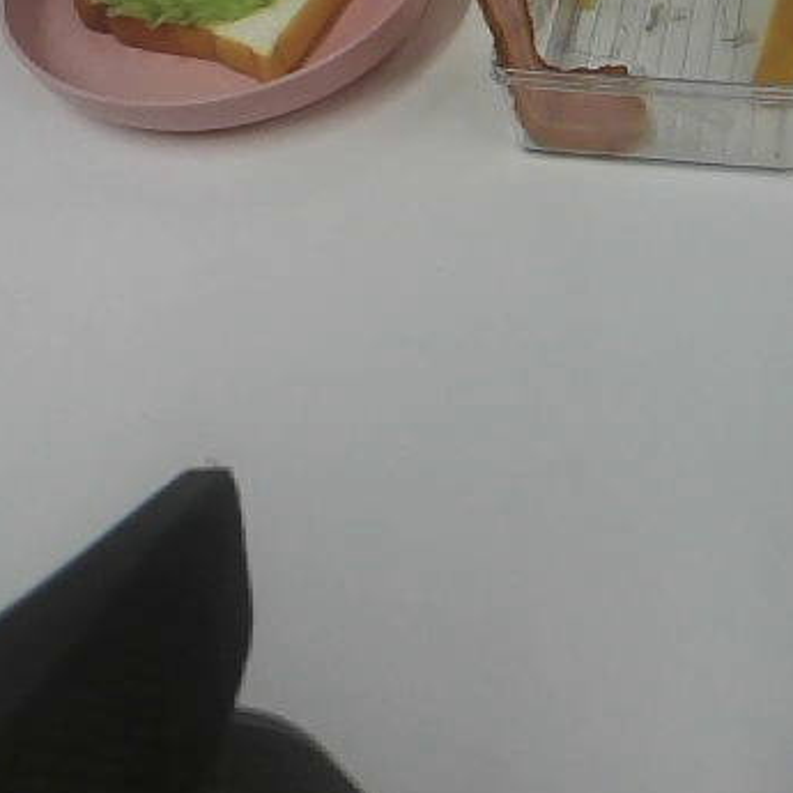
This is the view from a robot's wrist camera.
**Question:** What distance lies between the slice seen at column 267, row 44 and the tips of the gripper? Tell me briefly.
**Answer:** roughly 16.5 inches

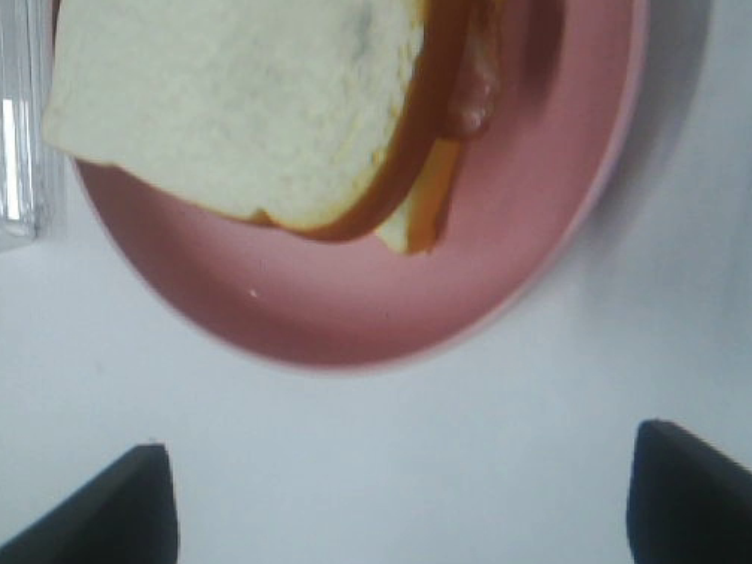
**Question:** What distance lies between the pink plate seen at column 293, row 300 and the tips of the gripper? Tell me briefly.
**Answer:** roughly 5.9 inches

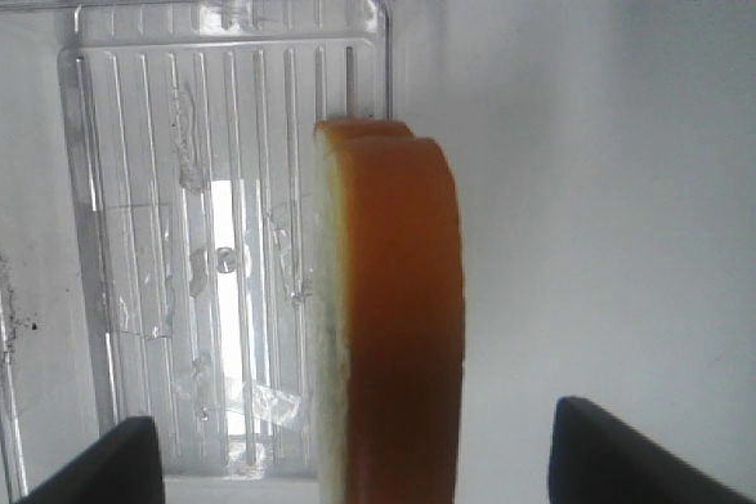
**Question:** What distance lies between the slice and the tips of the gripper? Tell me briefly.
**Answer:** roughly 1.2 inches

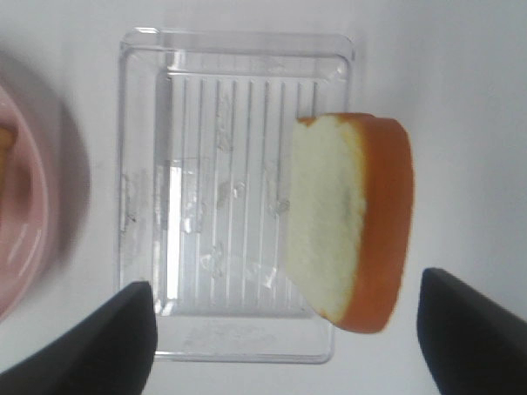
**Question:** What distance lies between the pink plate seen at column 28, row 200 and the tips of the gripper? Tell me briefly.
**Answer:** roughly 9.8 inches

